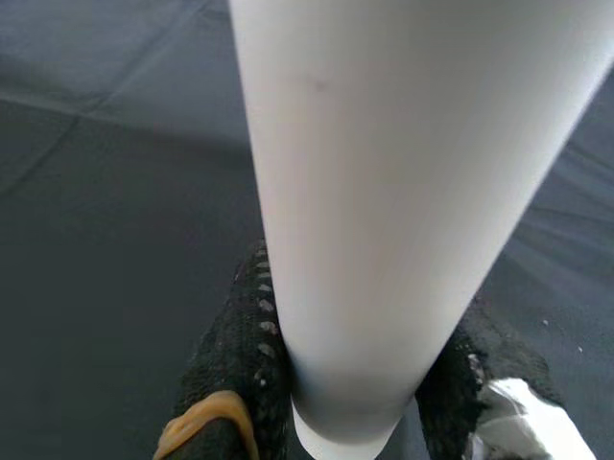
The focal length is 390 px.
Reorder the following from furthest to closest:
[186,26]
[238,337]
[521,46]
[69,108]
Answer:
[186,26] → [69,108] → [238,337] → [521,46]

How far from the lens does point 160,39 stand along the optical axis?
0.299m

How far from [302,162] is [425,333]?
0.100 ft

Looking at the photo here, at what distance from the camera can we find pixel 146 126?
0.226 meters

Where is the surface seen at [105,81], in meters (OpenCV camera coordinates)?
(-0.133, -0.095, 0.253)

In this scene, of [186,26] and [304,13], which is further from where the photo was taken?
[186,26]

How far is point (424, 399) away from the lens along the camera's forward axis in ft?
0.225

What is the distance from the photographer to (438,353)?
0.063 metres

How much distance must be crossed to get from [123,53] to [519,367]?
315 mm

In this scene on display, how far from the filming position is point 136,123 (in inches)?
8.94

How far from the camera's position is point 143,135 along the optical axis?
0.220 metres

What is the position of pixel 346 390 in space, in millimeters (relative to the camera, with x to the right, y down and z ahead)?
(6, 27, 64)

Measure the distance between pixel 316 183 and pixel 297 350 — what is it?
0.028m

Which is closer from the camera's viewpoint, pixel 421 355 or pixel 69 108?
pixel 421 355

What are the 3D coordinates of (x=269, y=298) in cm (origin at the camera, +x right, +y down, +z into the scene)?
(-0.7, 1.3, 6.7)

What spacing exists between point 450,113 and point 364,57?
0.040 feet

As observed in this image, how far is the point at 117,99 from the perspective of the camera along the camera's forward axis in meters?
0.242

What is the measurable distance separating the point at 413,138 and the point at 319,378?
4.1 cm

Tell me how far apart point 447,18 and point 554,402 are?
53 mm

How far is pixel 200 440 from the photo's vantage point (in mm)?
52

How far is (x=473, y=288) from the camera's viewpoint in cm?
5.4

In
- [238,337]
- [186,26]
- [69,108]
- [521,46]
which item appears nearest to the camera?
[521,46]

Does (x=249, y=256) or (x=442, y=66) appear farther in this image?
(x=249, y=256)
